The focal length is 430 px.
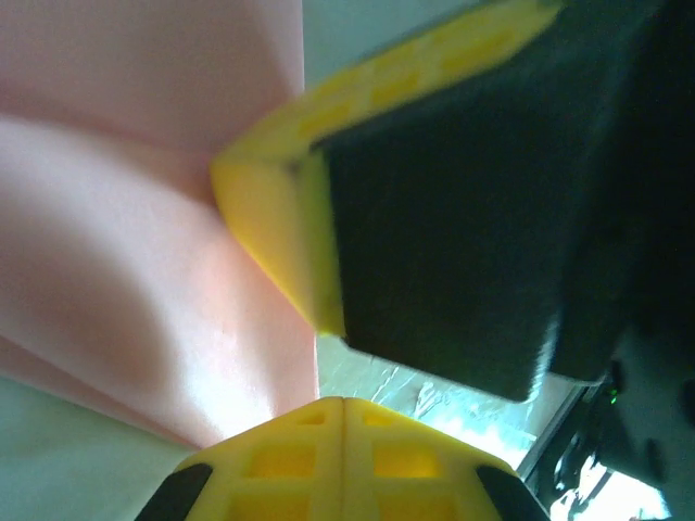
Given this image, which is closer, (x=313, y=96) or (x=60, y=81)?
(x=60, y=81)

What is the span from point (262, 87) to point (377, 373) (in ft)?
0.299

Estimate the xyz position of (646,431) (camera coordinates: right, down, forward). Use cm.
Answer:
(5.1, 2.8, 7.0)

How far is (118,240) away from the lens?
0.076m

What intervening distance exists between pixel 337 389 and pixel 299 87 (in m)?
0.082

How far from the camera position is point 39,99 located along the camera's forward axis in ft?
0.213

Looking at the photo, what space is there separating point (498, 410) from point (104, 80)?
8.50 inches

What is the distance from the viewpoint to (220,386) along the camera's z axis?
0.096m

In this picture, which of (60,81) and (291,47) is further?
(291,47)

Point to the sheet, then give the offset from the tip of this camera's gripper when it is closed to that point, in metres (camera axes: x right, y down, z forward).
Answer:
[130, 250], offset (-0.039, -0.037, -0.016)

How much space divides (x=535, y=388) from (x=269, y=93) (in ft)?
0.258

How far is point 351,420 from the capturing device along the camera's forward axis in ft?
0.261

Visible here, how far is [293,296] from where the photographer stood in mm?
76

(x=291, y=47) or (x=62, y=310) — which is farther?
(x=291, y=47)

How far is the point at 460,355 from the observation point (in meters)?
0.069

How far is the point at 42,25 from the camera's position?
0.064m

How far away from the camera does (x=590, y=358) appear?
72mm

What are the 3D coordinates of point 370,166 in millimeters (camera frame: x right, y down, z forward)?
(4, -12, 51)
